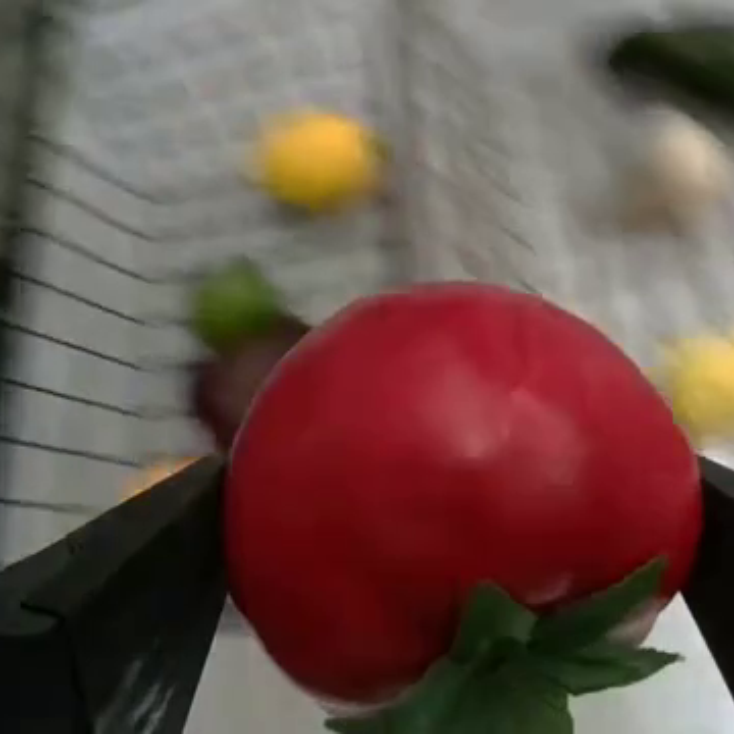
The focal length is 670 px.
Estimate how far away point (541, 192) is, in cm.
36.1
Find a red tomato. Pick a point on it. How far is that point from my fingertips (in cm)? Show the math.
Where the fingertips would meet: at (452, 483), depth ≈ 10.9 cm
Red tomato: at (463, 490), depth ≈ 7.4 cm
Forward = object depth - fingertip depth = 7.4 - 10.9 = -3.5 cm
Right of the fingertips ≈ -0.2 cm
Down from the fingertips ≈ -0.5 cm
Total distance = √(forward² + right² + down²) = √((-3.5)² + (-0.2)² + (-0.5)²) = 3.5 cm
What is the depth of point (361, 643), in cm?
7.8
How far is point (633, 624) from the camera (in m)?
0.081
